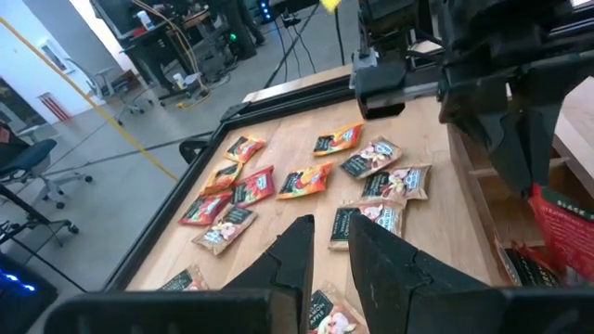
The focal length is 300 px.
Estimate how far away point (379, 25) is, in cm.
48.1
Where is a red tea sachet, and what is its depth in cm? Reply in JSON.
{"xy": [254, 188], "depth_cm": 44.4}
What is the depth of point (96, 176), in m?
3.274
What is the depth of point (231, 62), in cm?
471.9
